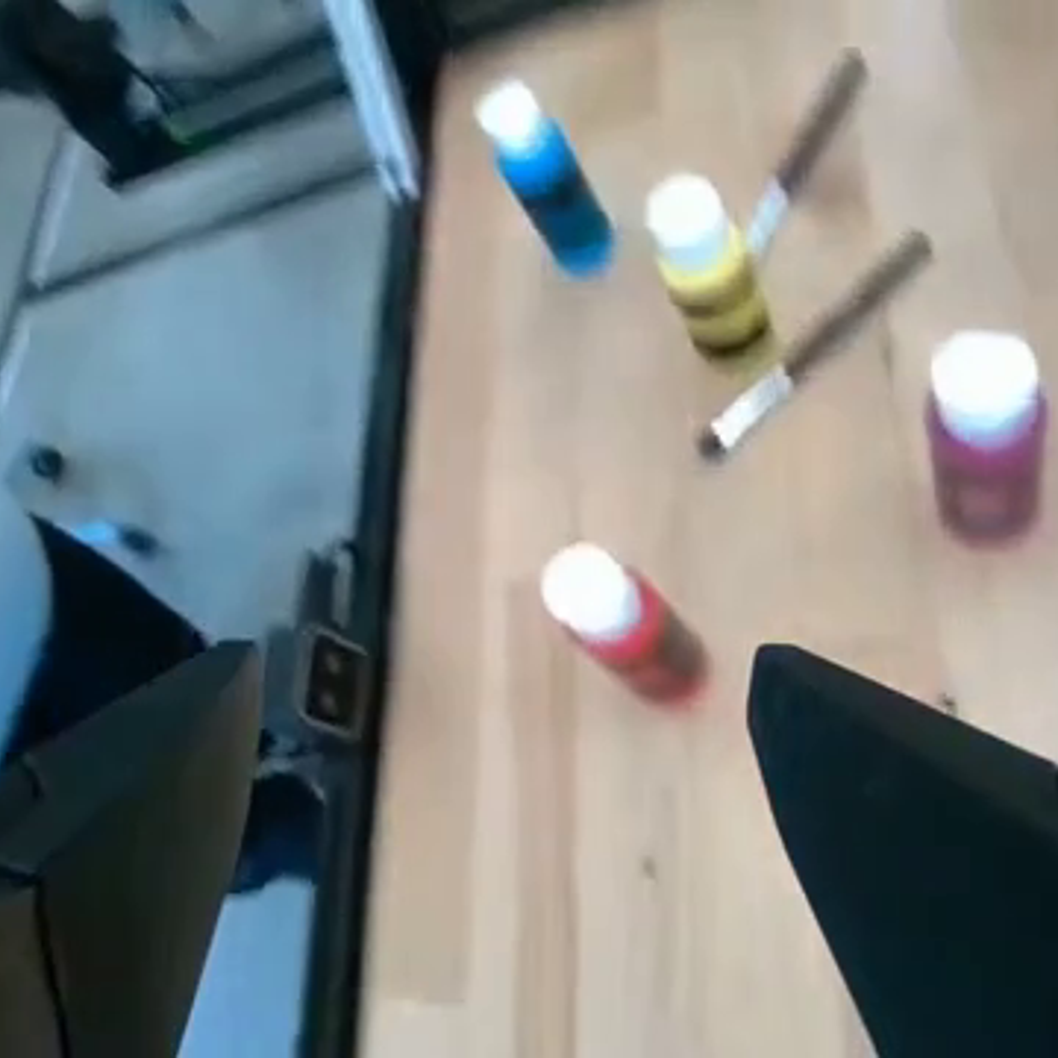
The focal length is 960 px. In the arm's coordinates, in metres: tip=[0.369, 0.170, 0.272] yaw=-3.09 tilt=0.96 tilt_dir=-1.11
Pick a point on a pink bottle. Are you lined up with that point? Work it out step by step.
Pink bottle: pixel (988, 412)
Spot straight below the gripper: (871, 915)
Offset right in the image ≈ 0.070 m
Offset up in the image ≈ 0.123 m
Image right, in the arm's axes = (cos(yaw), sin(yaw)) = (cos(-3.09), sin(-3.09)) = (-0.999, -0.052)
Image up, in the arm's axes = (-sin(yaw), cos(yaw)) = (0.052, -0.999)
Move = offset right * image right + offset up * image up = 0.070 * (-0.999, -0.052) + 0.123 * (0.052, -0.999) = (-0.064, -0.127) m
New position = tip + move = (0.369, 0.170) + (-0.064, -0.127) = (0.305, 0.043) m
Length of the move = sqrt((-0.064)^2 + (-0.127)^2) = 0.142 m
Lined up (within 0.02 m)? 0.142 >= 0.02, so no
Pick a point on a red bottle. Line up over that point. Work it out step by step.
Red bottle: pixel (601, 601)
Spot straight below the gripper: (871, 915)
Offset right in the image ≈ -0.050 m
Offset up in the image ≈ 0.090 m
Image right, in the arm's axes = (cos(yaw), sin(yaw)) = (cos(-3.09), sin(-3.09)) = (-0.999, -0.052)
Image up, in the arm's axes = (-sin(yaw), cos(yaw)) = (0.052, -0.999)
Move = offset right * image right + offset up * image up = -0.050 * (-0.999, -0.052) + 0.090 * (0.052, -0.999) = (0.055, -0.087) m
New position = tip + move = (0.369, 0.170) + (0.055, -0.087) = (0.424, 0.083) m
Length of the move = sqrt(0.055^2 + (-0.087)^2) = 0.103 m
Lined up before moving (within 0.02 m)? 0.103 >= 0.02, so no
